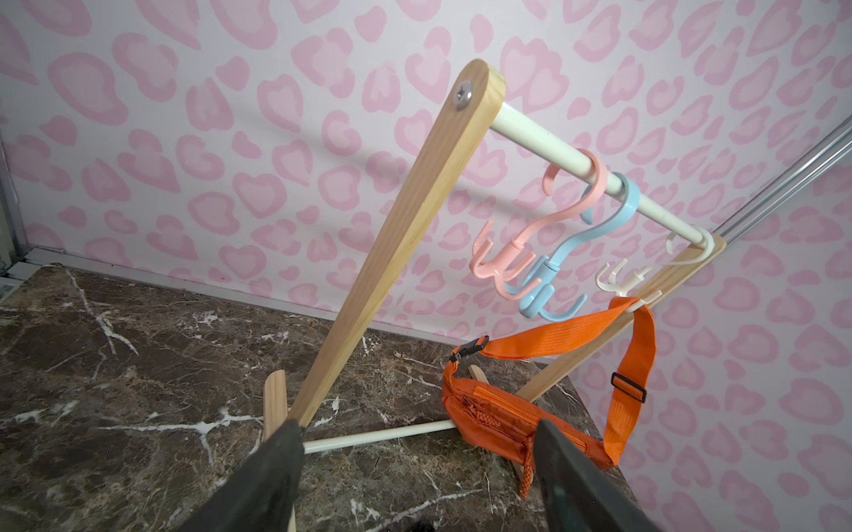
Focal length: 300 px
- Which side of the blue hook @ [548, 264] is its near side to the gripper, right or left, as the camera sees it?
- Left
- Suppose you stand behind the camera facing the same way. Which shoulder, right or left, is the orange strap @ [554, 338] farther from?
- Left
